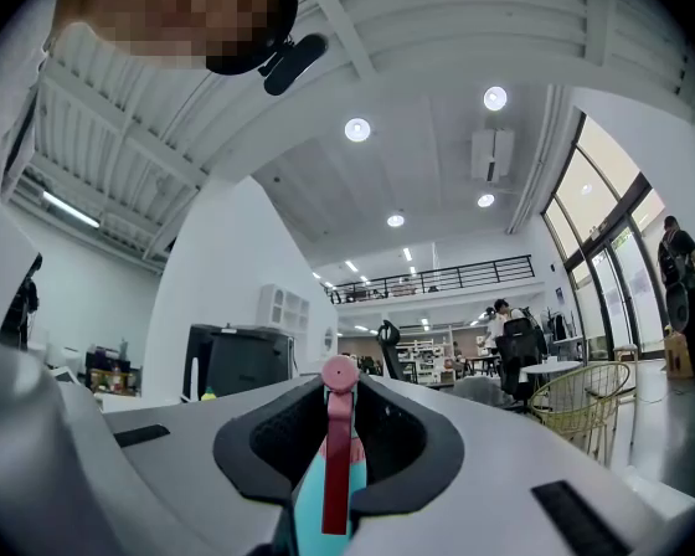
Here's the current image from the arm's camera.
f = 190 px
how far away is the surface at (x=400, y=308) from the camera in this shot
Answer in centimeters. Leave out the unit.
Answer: 568.8
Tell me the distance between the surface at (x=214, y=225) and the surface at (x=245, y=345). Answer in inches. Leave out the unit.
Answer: 39.5
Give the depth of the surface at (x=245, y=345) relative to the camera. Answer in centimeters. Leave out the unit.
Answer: 106.0
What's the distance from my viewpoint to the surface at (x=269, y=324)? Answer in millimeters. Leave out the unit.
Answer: 2363
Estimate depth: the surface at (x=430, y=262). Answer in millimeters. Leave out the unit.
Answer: 6991
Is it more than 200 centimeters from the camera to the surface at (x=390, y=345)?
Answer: No.
